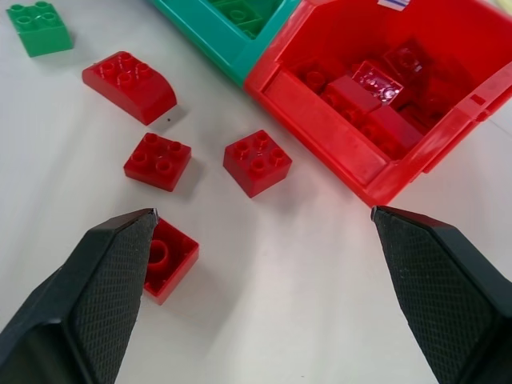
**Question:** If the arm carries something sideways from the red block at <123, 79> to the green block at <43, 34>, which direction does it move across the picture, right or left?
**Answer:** Left

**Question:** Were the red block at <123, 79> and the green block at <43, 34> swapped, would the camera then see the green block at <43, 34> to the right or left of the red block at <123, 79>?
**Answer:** Right

